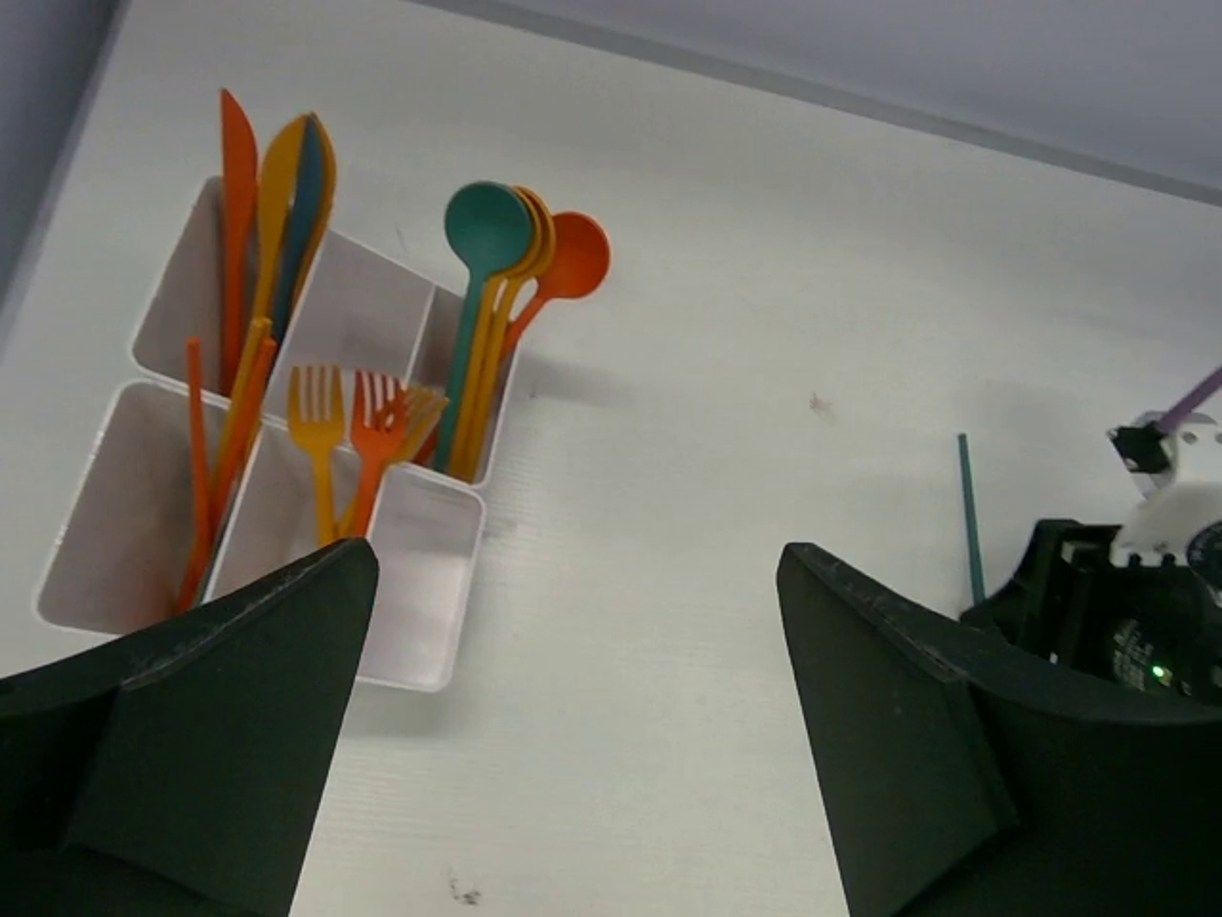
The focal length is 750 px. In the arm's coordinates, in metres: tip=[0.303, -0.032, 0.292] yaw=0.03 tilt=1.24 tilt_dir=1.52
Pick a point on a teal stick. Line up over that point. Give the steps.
Teal stick: at (965, 459)
Going straight down, the gripper lands at: (477, 672)
Offset right in the image ≈ 0.322 m
Offset up in the image ≈ 0.147 m
Image right, in the arm's axes = (cos(yaw), sin(yaw)) = (cos(0.03), sin(0.03)) = (1.000, 0.030)
Image up, in the arm's axes = (-sin(yaw), cos(yaw)) = (-0.030, 1.000)
Move = offset right × image right + offset up × image up = 0.322 × (1.000, 0.030) + 0.147 × (-0.030, 1.000) = (0.318, 0.157) m
New position = tip + move = (0.303, -0.032) + (0.318, 0.157) = (0.621, 0.125) m
Distance to move = √(0.318² + 0.157²) = 0.355 m
Lined up to begin with (within 0.02 m)? 0.355 ≥ 0.02, so no
